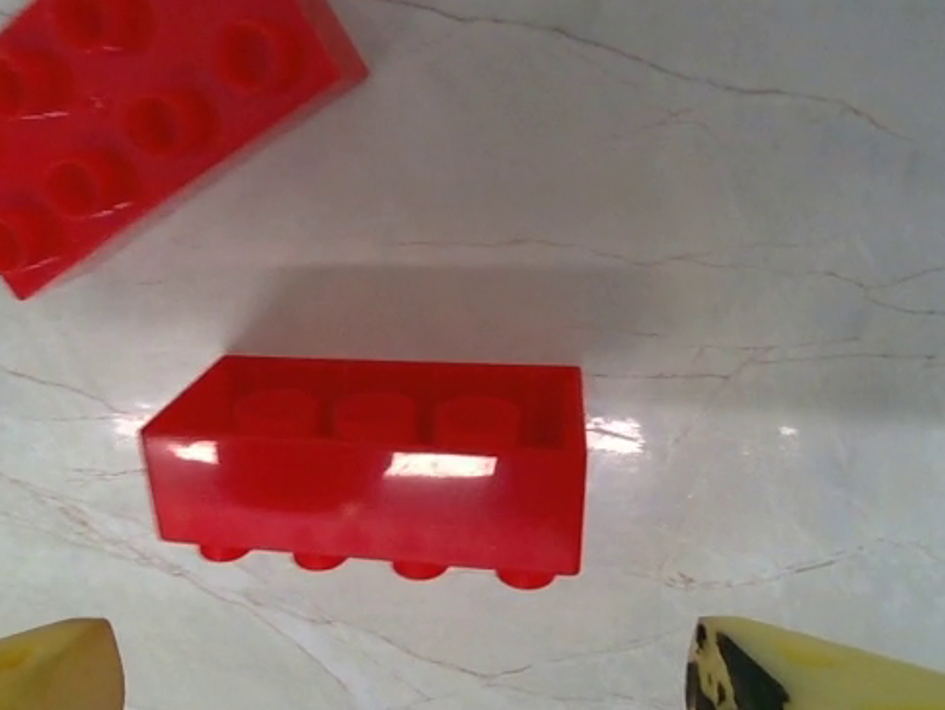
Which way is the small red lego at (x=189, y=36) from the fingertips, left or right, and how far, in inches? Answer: 1.1 left
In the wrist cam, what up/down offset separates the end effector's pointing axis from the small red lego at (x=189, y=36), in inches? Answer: 2.7 up
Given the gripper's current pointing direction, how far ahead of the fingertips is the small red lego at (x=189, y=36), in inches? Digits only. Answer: 1.6
